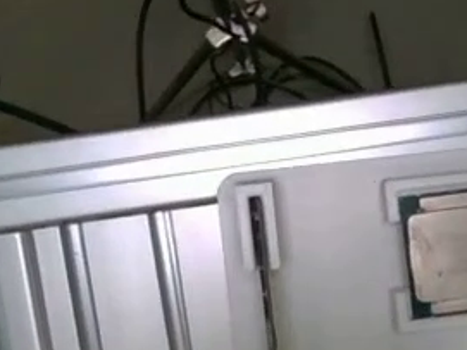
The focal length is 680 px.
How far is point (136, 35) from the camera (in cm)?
112.1
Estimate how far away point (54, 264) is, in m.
0.300
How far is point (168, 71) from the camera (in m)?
1.127
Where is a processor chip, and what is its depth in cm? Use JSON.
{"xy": [455, 231], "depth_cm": 28.1}
